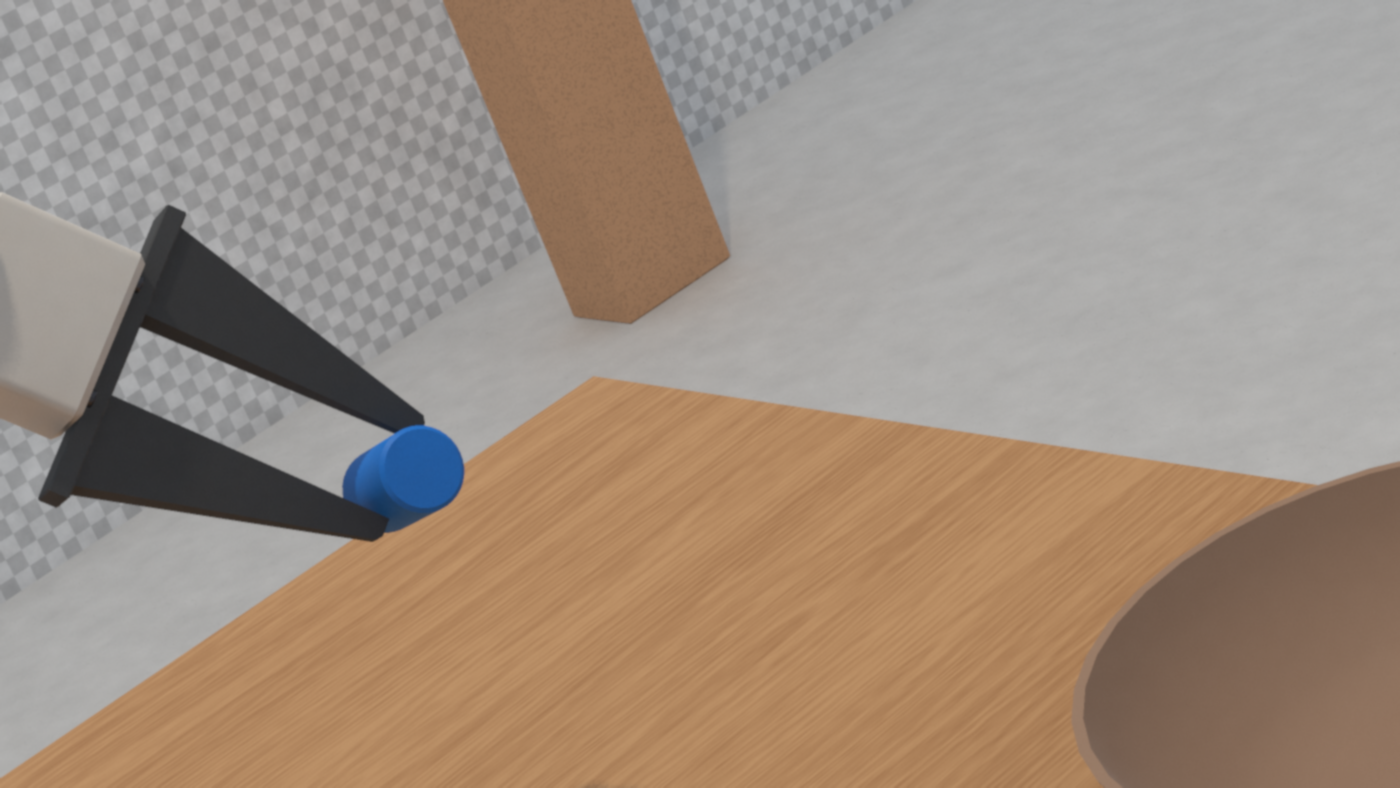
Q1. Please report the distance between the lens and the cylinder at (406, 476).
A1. 77.2 cm

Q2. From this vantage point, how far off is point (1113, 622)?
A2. 73.1 cm

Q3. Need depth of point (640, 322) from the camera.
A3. 386.3 cm

